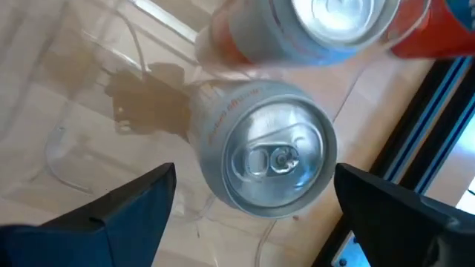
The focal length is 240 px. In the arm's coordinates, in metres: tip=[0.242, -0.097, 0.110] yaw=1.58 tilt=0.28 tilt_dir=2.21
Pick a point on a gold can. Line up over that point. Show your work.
Gold can: at (260, 151)
Where the gripper would land: (259, 173)
Gap right in the image ~ 0.000 m
Gap up in the image ~ 0.011 m
Image right, in the arm's axes = (cos(yaw), sin(yaw)) = (cos(1.58), sin(1.58)) = (-0.009, 1.000)
Image up, in the arm's axes = (-sin(yaw), cos(yaw)) = (-1.000, -0.009)
Move = gap right * image right + gap up * image up = 0.000 * (-0.009, 1.000) + 0.011 * (-1.000, -0.009) = (-0.011, 0.000) m
Goal = tip + move = (0.242, -0.097) + (-0.011, 0.000) = (0.231, -0.097) m
Distance to move = sqrt((-0.011)**2 + 0.000**2) = 0.011 m
Already lined up (within 0.02 m)? 0.011 < 0.02, so yes
